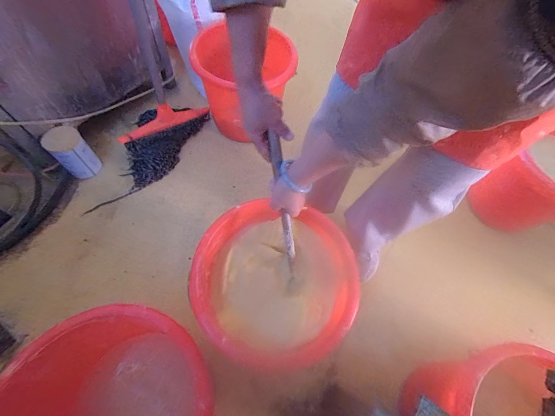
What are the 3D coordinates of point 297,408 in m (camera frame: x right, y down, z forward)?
(0.051, 0.514, 0.680)

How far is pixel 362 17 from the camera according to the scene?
0.433 m

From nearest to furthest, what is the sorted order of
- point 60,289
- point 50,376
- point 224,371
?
1. point 50,376
2. point 224,371
3. point 60,289

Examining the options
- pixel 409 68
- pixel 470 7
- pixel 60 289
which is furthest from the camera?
pixel 60 289

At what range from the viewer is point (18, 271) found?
2.619 feet

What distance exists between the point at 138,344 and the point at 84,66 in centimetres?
84.3

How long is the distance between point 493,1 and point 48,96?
107.3 cm

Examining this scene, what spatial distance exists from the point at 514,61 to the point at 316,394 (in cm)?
78.9

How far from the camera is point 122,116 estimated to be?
99.7cm

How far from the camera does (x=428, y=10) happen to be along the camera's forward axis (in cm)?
36.9

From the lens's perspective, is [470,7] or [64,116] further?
[64,116]

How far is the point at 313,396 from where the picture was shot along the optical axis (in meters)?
0.695

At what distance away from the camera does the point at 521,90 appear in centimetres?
17.7

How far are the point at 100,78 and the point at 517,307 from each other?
5.180 feet

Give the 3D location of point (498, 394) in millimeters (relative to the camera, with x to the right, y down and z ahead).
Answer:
(519, 438, 612)

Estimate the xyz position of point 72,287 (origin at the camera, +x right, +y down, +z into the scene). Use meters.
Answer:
(-0.596, 0.232, 0.788)

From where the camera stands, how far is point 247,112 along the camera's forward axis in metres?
0.409

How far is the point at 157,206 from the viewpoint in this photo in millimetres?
885

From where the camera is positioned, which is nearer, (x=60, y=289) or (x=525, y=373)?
(x=525, y=373)

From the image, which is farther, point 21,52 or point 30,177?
point 30,177

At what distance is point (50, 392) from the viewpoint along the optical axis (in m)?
0.553

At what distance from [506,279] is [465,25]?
3.636 ft

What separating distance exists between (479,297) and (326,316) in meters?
0.696
